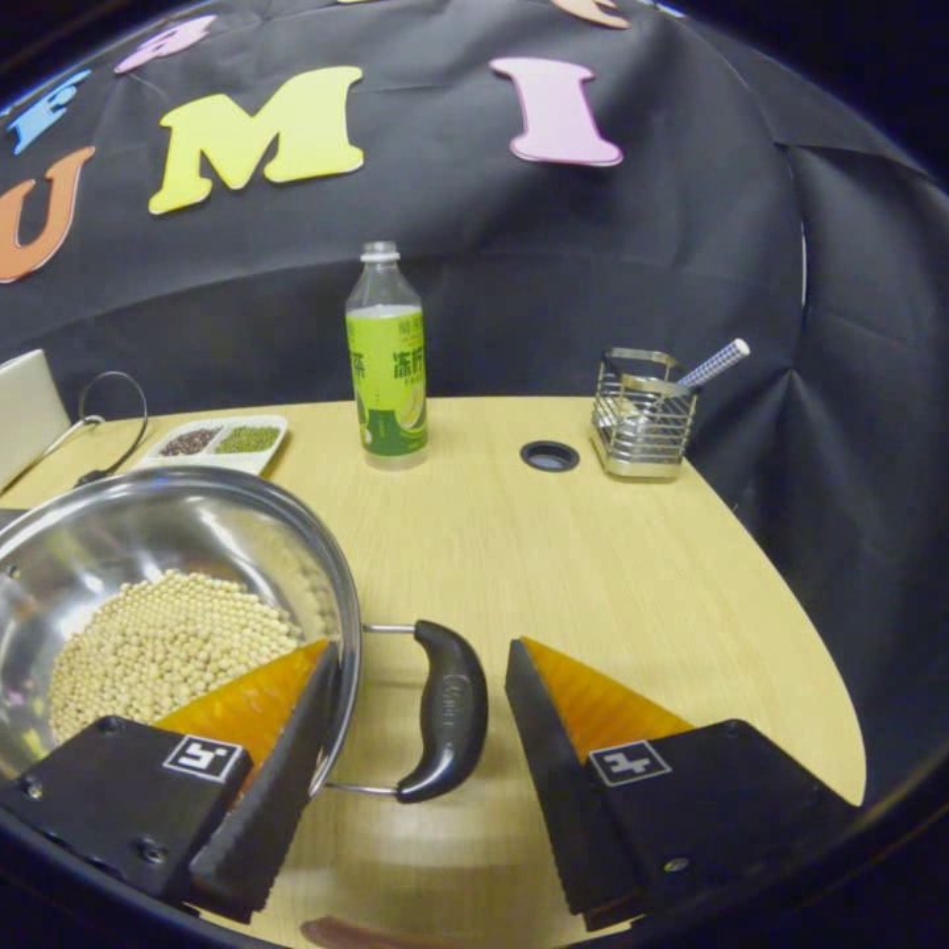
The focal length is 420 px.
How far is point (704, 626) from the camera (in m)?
0.204
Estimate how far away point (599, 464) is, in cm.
37.1
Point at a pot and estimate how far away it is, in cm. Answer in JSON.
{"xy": [185, 518], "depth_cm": 23.4}
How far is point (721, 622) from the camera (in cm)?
20.4
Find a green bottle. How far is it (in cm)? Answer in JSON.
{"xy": [384, 307], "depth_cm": 29.3}
